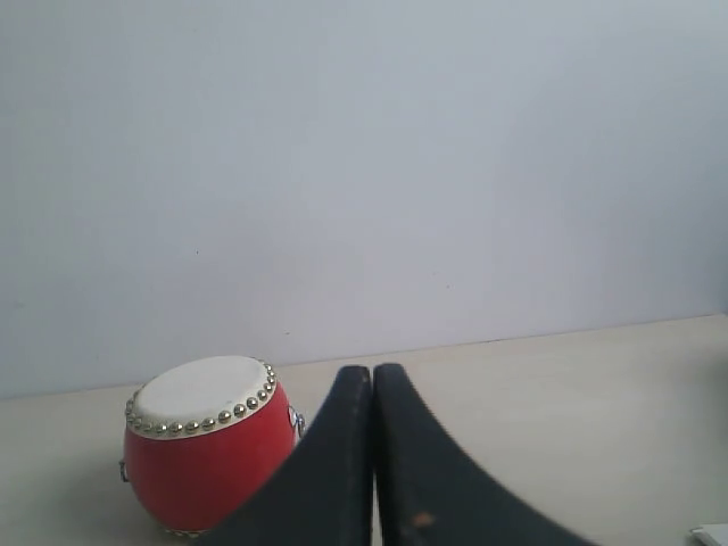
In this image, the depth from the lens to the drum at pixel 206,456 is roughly 16 in.
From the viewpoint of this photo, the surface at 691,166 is 25 in away.
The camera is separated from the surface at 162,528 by 18 in.
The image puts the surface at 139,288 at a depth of 25 in.
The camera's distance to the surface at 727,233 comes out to 26 in.
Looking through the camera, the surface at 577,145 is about 24 in away.
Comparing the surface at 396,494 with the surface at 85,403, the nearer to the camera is the surface at 396,494.
